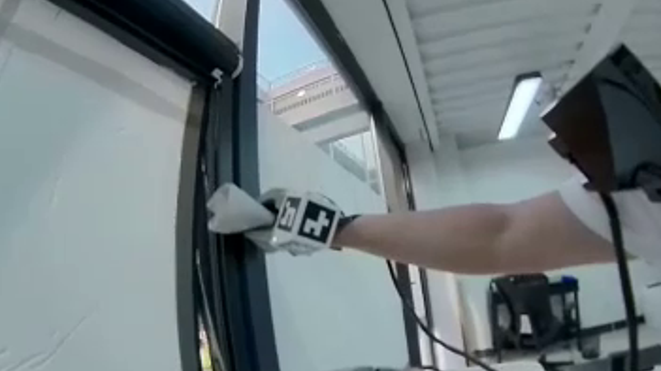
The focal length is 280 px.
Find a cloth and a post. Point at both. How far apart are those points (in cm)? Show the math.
Cloth: at (240, 211), depth ≈ 39.6 cm
Post: at (243, 315), depth ≈ 40.5 cm
Difference in the image plane ≈ 15.7 cm
Depth difference = 40.5 - 39.6 = 0.9 cm
Distance = sqrt(difference in the image plane^2 + depth difference^2) = sqrt(15.7^2 + 0.9^2) = 15.7 cm
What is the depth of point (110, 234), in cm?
31.9
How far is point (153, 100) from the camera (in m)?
0.39
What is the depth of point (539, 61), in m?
1.65
